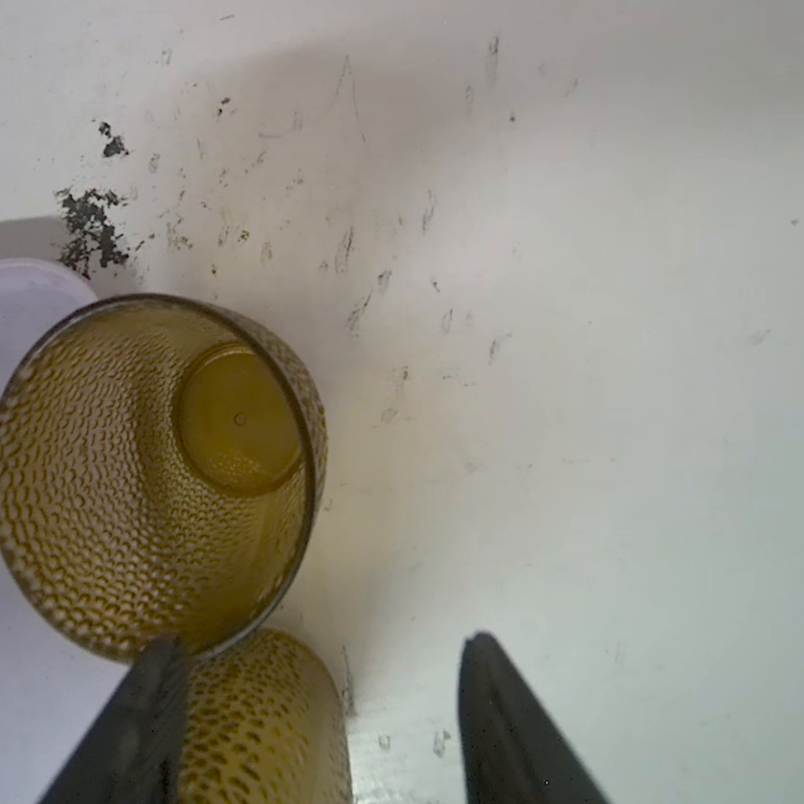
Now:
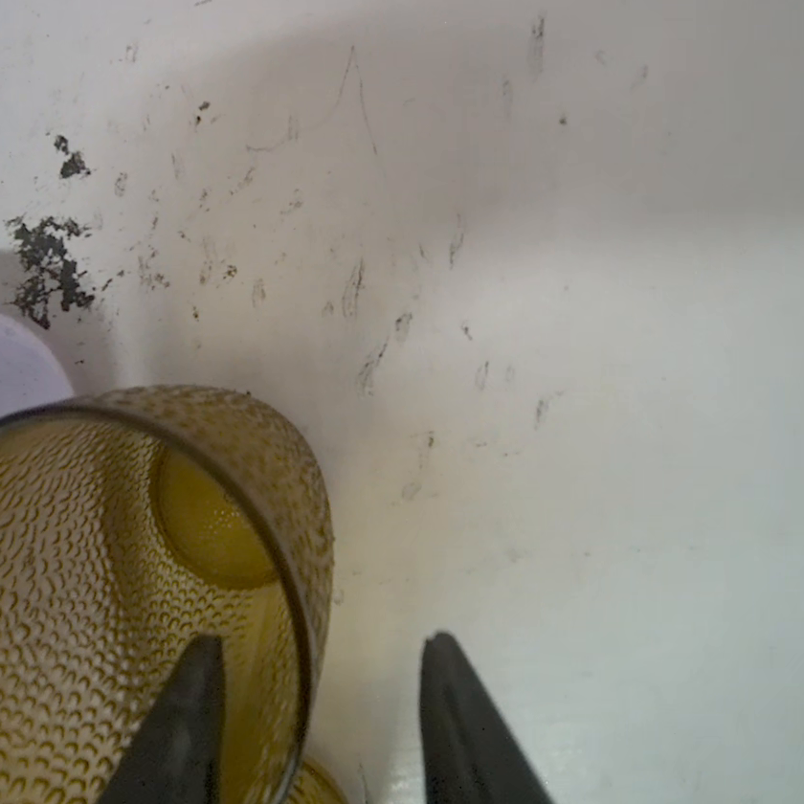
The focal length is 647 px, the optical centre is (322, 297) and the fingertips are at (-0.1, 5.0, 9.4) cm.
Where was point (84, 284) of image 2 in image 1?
[120, 245]
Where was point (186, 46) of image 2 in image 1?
[211, 52]
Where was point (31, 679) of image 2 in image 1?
[87, 534]
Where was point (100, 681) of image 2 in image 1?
[138, 546]
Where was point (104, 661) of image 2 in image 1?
[140, 535]
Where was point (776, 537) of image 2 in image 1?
[677, 450]
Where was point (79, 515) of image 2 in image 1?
[119, 423]
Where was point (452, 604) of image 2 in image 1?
[420, 508]
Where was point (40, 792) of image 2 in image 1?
[100, 605]
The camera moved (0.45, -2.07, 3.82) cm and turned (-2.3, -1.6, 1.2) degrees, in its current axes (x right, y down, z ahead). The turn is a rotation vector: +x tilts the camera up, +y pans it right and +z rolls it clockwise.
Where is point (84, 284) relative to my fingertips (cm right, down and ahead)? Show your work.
In image 1: (120, 245)
Lens distortion: small
Corrected for the turn = (120, 245) rotated by (2.3, 1.6, -1.2) degrees = (138, 223)
Disparity in y = 223 - 284 = -61 px
Pixels from centre = 223 - 297 = -74 px
Depth = (focal length * move down - pixels from centre * move ahead) / disparity = (647 * (-2.07) - (-74) * 3.82) / (-61) = (-1339.29 - (-282.68)) / (-61) = -1056.61 / (-61) = 17.3 cm
Right of the camera = (x - centre x) * depth / focal length = (84 - 322) * 17.3 / 647 = -6.4 cm
Down from the camera = (y - centre y) * depth / focal length = (284 - 297) * 17.3 / 647 = -0.3 cm
From the fingertips = (right, down, depth) - fingertips = (-6.4, -0.3, 17.3) - (-0.1, 5.0, 9.4) = (-6.3, -5.3, 7.9) cm
Would closing now pinch that exact spot? no
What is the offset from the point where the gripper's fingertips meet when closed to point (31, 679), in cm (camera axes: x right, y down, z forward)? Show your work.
In image 1: (87, 534)
Lens distortion: small
Corrected for the turn = (87, 534) rotated by (2.3, 1.6, -1.2) degrees = (115, 507)
Disparity in y = 507 - 679 = -172 px
Pixels from centre = 507 - 297 = 210 px
Depth = (focal length * move down - pixels from centre * move ahead) / disparity = (647 * (-2.07) - 210 * 3.82) / (-172) = (-1339.29 - 802.2) / (-172) = -2141.49 / (-172) = 12.5 cm
Right of the camera ≈ -5.6 cm
Down from the camera ≈ 7.0 cm
From the fingertips = (right, down, depth) - fingertips = (-5.6, 7.0, 12.5) - (-0.1, 5.0, 9.4) = (-5.5, 2.0, 3.1) cm
Would closing now pinch that exact spot? no
